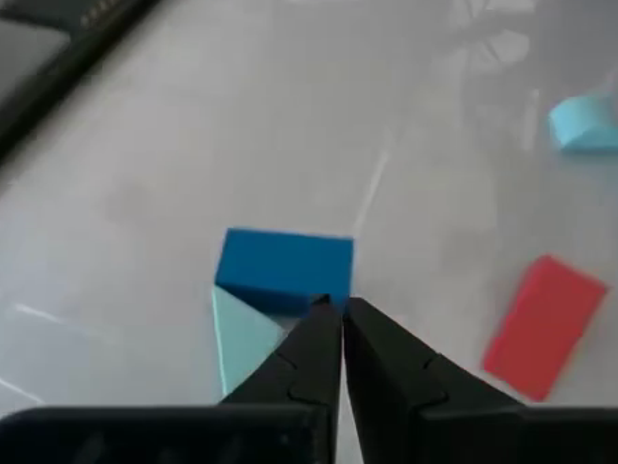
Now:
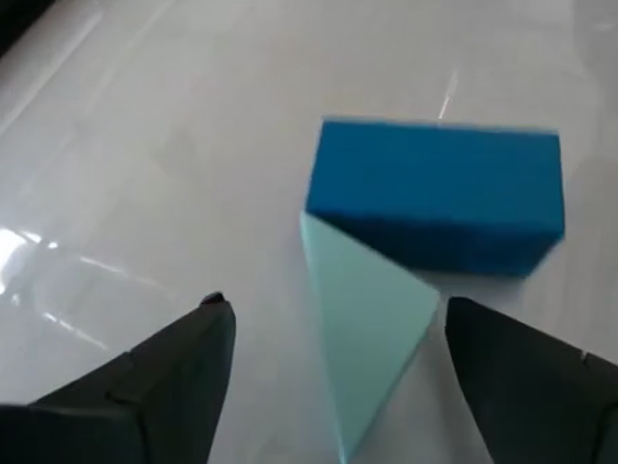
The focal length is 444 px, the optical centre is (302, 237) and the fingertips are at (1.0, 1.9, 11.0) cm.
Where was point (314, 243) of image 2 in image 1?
[219, 302]
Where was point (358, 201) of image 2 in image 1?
[245, 277]
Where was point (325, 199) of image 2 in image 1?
[226, 277]
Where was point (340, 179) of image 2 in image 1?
[236, 264]
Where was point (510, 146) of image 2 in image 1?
[328, 246]
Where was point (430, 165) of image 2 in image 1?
[285, 257]
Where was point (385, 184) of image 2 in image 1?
[260, 268]
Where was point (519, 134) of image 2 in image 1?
[333, 239]
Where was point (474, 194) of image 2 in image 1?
[306, 274]
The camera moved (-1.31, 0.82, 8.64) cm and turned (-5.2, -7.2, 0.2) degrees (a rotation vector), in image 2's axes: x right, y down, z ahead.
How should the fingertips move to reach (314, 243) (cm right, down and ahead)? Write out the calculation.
In image 1: (219, 302)
Lens distortion: small
With the camera's turn undone = (219, 302) rotated by (5.2, 7.2, -0.2) degrees = (276, 261)
Parallax in x = 276 − 314 = -38 px
Pixels from centre = 276 − 302 = -26 px
Depth = (focal length × move right − pixels from centre × move ahead) / parallax = (444 × (-1.31) − (-26) × 8.64) / (-38) = (-581.64 − (-224.64)) / (-38) = -357 / (-38) = 9.4 cm
Right of the camera = (x − centre x) × depth / focal length = (314 − 302) × 9.4 / 444 = 0.3 cm
Down from the camera = (y − centre y) × depth / focal length = (243 − 237) × 9.4 / 444 = 0.1 cm
From the fingertips = (right, down, depth) − fingertips = (0.3, 0.1, 9.4) − (1.0, 1.9, 11.0) = (-0.7, -1.8, -1.6) cm
Between the fingers? no
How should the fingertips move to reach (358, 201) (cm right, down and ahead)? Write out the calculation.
In image 1: (245, 277)
Lens distortion: small
With the camera's turn undone = (245, 277) rotated by (5.2, 7.2, -0.2) degrees = (301, 236)
Parallax in x = 301 − 358 = -57 px
Pixels from centre = 301 − 302 = -1 px
Depth = (focal length × move right − pixels from centre × move ahead) / parallax = (444 × (-1.31) − (-1) × 8.64) / (-57) = (-581.64 − (-8.64)) / (-57) = -573 / (-57) = 10.1 cm
Right of the camera = (x − centre x) × depth / focal length = (358 − 302) × 10.1 / 444 = 1.3 cm
Down from the camera = (y − centre y) × depth / focal length = (201 − 237) × 10.1 / 444 = -0.8 cm
From the fingertips = (right, down, depth) − fingertips = (1.3, -0.8, 10.1) − (1.0, 1.9, 11.0) = (0.3, -2.7, -0.9) cm
Between the fingers? no
